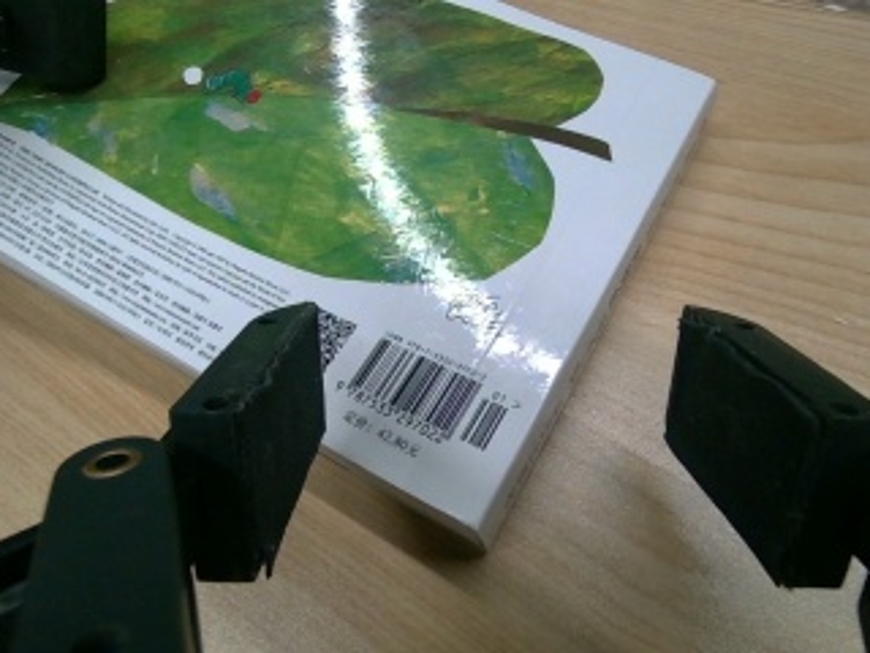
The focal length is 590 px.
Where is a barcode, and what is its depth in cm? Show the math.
Location: (403, 379)
Edges: (365, 362), (464, 412)
Size in the image = √((464 − 365)² + (412 − 362)²) = 111 px
Actual size ≈ 2.1 cm
Distance = focal length × actual size ÷ size in the image = 590 × 2.1 ÷ 111 = 11.2 cm
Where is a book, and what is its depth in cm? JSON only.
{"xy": [390, 159], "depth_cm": 14.4}
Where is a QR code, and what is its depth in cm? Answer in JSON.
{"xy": [338, 327], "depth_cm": 11.7}
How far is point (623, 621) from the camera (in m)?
0.102
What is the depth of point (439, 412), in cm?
11.3
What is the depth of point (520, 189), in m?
0.137
